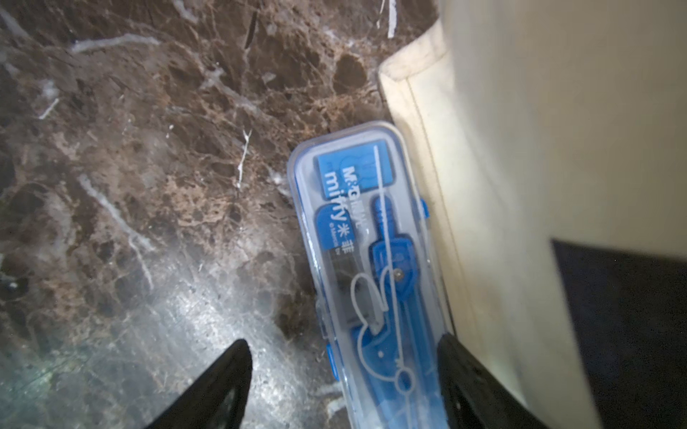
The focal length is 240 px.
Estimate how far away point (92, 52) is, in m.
0.11
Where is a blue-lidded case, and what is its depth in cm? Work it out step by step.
Position in the image: (361, 209)
Endpoints: (317, 293), (431, 269)
Apparent span = √((431 - 317)² + (293 - 269)²) = 116 px
Physical span ≈ 4.8 cm
Depth = focal length × physical span / apparent span = 240 × 4.8 / 116 = 9.9 cm
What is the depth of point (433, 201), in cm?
10.2
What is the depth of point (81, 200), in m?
0.11
